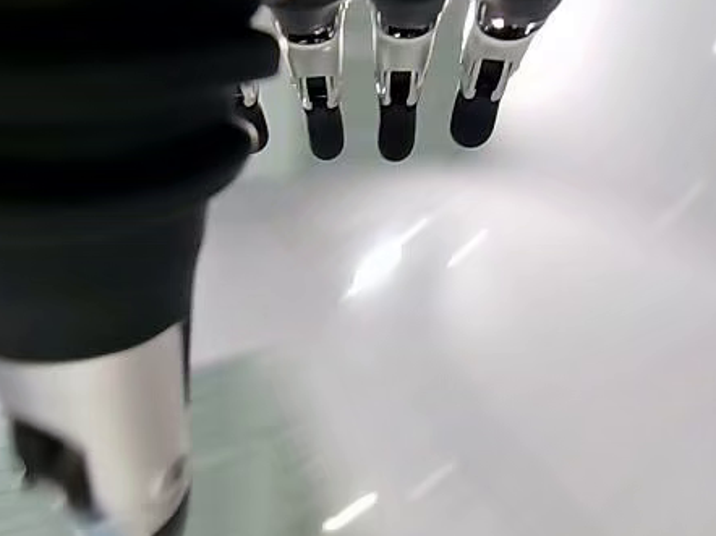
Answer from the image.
### How far off is the surface at x=36, y=342 from whoever took this picture?
6.6 centimeters.

### how far between the surface at x=75, y=510 and the surface at x=125, y=397
1.9 centimeters.

### The surface at x=125, y=397 — depth?
6.3 centimeters.

